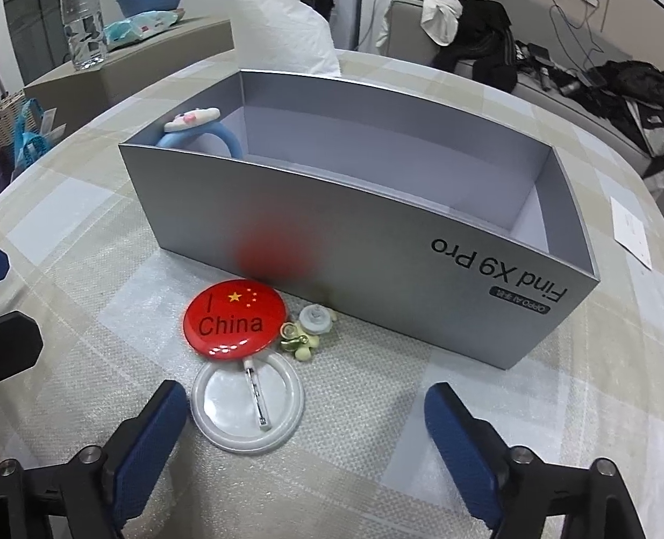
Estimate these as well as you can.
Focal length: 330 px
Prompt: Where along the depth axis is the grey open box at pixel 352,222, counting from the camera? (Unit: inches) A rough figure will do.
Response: about 4 in

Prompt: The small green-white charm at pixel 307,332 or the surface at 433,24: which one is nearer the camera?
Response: the small green-white charm at pixel 307,332

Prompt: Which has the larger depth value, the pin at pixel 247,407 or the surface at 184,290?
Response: the surface at 184,290

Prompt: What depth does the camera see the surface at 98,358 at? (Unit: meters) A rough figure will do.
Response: about 0.11 m

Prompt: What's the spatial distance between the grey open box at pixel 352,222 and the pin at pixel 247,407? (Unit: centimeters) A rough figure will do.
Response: about 7 cm

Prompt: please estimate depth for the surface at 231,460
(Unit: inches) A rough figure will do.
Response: about 4 in

